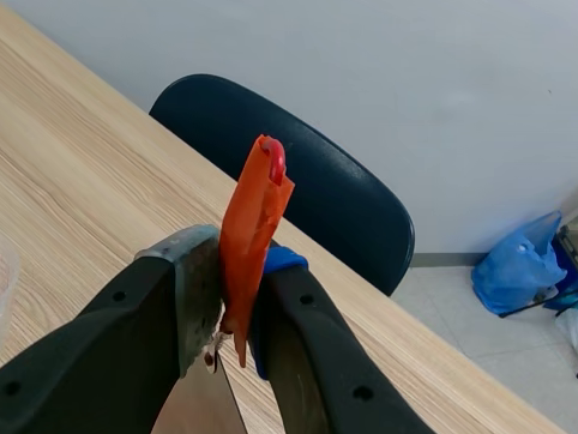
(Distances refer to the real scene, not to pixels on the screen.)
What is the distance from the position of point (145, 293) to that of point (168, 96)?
25.62 inches

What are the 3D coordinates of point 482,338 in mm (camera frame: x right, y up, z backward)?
(735, -463, -1789)

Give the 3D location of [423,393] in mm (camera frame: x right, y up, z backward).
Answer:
(146, -191, -505)

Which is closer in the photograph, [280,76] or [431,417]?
[431,417]

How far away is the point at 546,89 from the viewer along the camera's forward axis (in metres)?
1.386

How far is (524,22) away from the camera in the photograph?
3.872 feet

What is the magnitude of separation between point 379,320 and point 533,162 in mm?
1333

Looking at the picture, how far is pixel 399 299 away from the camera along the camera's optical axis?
1762 mm

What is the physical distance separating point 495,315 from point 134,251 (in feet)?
5.823

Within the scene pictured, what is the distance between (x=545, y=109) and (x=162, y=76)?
114.4cm

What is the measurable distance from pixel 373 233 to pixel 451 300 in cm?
139.5

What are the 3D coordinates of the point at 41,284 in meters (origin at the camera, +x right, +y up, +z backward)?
(-0.231, -0.063, -0.425)

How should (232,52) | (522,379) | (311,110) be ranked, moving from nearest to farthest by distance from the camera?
(232,52) → (311,110) → (522,379)

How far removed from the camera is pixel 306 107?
1.153 m

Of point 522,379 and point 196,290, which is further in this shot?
point 522,379

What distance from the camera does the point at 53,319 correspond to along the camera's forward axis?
405 mm

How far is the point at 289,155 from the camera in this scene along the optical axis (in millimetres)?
668

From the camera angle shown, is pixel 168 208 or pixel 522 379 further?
pixel 522 379

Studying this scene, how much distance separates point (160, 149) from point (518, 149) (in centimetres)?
130.9

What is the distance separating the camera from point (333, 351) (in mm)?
73

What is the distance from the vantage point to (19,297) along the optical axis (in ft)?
1.341

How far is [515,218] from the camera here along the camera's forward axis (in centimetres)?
187.1

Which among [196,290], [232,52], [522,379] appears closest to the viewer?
[196,290]
